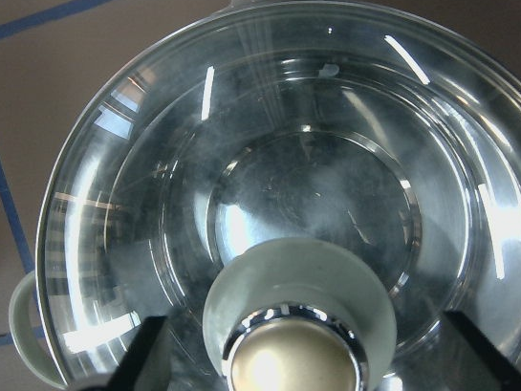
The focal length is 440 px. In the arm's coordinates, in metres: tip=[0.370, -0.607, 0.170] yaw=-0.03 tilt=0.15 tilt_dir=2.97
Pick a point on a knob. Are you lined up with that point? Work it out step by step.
Knob: at (293, 364)
Going straight down, the gripper lands at: (301, 324)
Error right in the image ~ 0.000 m
Error up in the image ~ 0.001 m
Image right, in the arm's axes = (cos(yaw), sin(yaw)) = (cos(-0.03), sin(-0.03)) = (1.000, -0.030)
Image up, in the arm's axes = (-sin(yaw), cos(yaw)) = (0.030, 1.000)
Move = error right * image right + error up * image up = 0.000 * (1.000, -0.030) + 0.001 * (0.030, 1.000) = (0.000, 0.001) m
New position = tip + move = (0.370, -0.607) + (0.000, 0.001) = (0.370, -0.606) m
Distance to move = sqrt(0.000**2 + 0.001**2) = 0.001 m
Lined up (within 0.02 m)? 0.001 < 0.02, so yes
